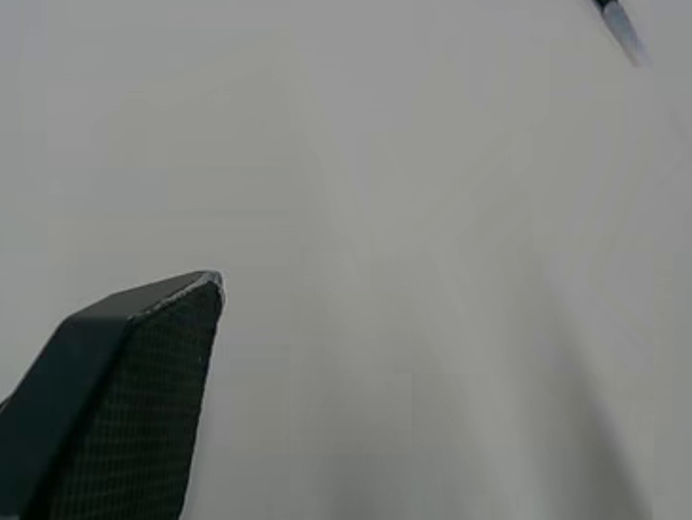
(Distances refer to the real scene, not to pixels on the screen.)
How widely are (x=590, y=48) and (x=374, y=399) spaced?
4.94 inches

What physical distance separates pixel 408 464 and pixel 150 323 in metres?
0.070

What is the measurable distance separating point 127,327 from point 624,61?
173mm

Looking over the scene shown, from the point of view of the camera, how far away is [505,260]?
0.526 feet

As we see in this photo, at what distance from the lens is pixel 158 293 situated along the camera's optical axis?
0.090 m

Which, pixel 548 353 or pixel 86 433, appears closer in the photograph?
pixel 86 433

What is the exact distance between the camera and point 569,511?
12.8 centimetres

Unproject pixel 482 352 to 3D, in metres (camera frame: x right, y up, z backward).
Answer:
(0.027, -0.018, -0.147)

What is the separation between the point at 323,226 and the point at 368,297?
0.069 feet

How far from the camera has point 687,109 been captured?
19.0 centimetres

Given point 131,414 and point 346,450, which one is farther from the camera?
point 346,450

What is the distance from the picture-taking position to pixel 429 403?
0.141 m

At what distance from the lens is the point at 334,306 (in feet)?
0.505

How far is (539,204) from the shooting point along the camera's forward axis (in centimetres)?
17.0

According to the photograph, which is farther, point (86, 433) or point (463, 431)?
point (463, 431)

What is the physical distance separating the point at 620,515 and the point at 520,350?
0.115 feet

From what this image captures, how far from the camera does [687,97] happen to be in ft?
0.632

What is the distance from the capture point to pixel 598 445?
13.4cm

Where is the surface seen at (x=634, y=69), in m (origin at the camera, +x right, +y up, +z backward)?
(0.080, 0.053, -0.200)

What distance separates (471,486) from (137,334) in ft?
0.254

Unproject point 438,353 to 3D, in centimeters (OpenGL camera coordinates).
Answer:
(1.8, -1.8, -14.7)
